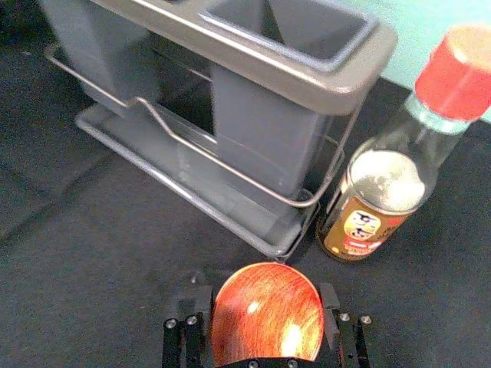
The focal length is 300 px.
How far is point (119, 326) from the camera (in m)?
0.206
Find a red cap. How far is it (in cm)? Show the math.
Position in the image: (453, 86)
Endpoints: (453, 28), (453, 118)
Size in the image = 118 − 28 = 90 px
Real size ≈ 3.4 cm
Depth = focal length × real size ÷ size in the image = 300 × 3.4 ÷ 90 = 11.3 cm
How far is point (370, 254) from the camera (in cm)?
24.4
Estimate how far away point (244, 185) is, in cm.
21.3
